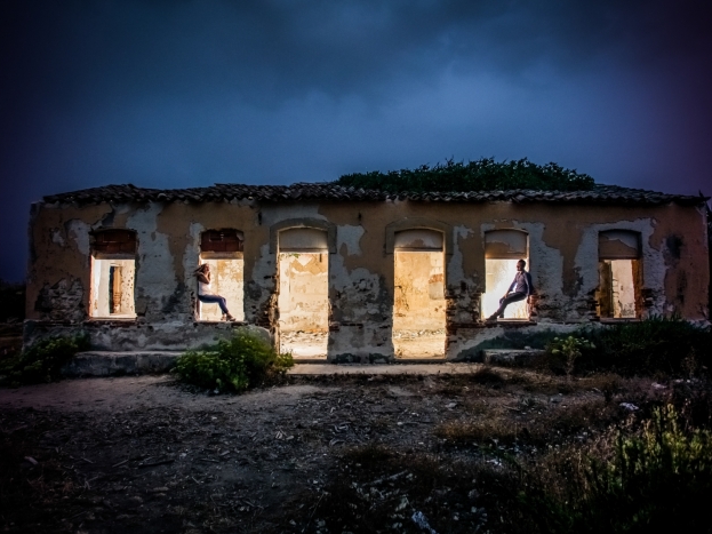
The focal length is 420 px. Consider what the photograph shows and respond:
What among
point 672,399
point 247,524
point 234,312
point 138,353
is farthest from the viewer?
point 234,312

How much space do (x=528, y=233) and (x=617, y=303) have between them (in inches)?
267

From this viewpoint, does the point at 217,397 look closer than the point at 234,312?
Yes

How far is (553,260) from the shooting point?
10411 mm

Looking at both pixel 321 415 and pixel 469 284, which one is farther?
pixel 469 284

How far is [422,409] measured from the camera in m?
6.95

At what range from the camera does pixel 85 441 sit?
5.83 m

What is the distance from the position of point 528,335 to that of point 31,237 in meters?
12.5

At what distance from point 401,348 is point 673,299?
7162 millimetres

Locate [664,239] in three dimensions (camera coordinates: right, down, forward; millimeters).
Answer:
(7744, -689, 10384)

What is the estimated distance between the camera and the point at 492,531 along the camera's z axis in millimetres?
3493

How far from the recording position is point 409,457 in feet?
15.9

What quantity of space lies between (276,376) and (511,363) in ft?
17.4

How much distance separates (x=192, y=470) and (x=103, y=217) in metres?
8.00

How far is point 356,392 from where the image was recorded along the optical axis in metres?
8.10

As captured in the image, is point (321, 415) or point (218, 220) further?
point (218, 220)

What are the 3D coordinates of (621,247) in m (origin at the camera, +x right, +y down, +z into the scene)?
(6.71, -0.49, 10.50)

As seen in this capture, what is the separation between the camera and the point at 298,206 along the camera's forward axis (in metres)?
10.6

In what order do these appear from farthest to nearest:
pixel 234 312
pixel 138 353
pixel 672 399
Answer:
pixel 234 312 → pixel 138 353 → pixel 672 399

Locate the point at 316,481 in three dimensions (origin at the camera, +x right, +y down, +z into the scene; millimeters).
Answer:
(-422, 2286, 4505)

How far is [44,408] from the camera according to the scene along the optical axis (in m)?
7.34

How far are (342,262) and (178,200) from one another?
431cm

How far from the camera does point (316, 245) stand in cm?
1069
